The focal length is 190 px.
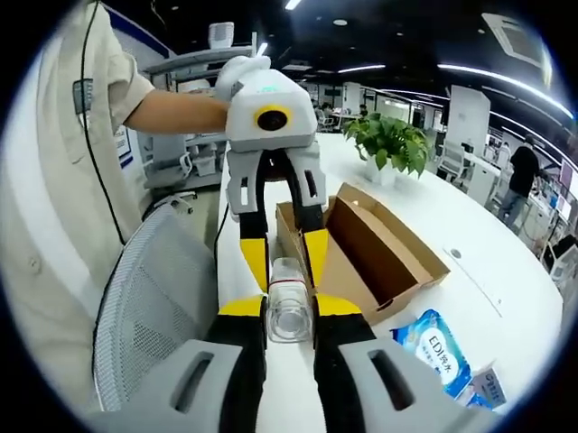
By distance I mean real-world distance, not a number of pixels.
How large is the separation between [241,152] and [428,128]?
641.3 centimetres

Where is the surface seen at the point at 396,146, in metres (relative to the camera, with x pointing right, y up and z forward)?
(0.391, 0.246, 0.592)

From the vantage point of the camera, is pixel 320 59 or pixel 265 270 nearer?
pixel 265 270

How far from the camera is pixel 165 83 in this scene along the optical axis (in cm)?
217.3

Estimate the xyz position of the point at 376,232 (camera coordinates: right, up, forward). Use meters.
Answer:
(0.165, -0.037, 0.336)

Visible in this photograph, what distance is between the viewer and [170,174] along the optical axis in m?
1.797

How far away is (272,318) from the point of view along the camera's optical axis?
0.323 ft

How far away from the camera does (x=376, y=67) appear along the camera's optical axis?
12.727 ft

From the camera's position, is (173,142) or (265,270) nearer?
(265,270)

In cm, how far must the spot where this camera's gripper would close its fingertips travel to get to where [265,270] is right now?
3.8

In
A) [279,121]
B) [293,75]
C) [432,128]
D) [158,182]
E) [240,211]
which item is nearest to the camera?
[279,121]

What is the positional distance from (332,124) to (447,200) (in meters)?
5.269

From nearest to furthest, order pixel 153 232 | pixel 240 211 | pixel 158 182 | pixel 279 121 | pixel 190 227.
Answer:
pixel 279 121, pixel 240 211, pixel 153 232, pixel 190 227, pixel 158 182

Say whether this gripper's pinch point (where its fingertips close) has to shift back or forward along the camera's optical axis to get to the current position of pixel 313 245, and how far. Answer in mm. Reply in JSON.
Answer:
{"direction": "forward", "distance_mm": 27}

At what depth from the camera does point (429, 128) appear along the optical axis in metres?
4.211

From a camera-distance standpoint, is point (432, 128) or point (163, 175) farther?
point (432, 128)

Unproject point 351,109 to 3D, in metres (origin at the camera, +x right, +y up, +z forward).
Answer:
(2.090, 3.496, 5.491)

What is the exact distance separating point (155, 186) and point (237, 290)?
1.997 meters

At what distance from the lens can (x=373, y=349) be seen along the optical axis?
50mm

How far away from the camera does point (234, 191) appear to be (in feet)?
0.530

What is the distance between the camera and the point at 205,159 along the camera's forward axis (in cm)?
237.9

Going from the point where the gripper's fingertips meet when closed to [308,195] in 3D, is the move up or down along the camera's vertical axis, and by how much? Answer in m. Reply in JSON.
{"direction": "up", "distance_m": 0.071}

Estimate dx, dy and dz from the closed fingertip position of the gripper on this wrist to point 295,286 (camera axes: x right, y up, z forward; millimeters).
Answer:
(-7, 4, -1)

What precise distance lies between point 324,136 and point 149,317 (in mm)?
1772

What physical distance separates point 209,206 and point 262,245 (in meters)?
2.216

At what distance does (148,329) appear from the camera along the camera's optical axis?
0.171 metres

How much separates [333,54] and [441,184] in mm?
5169
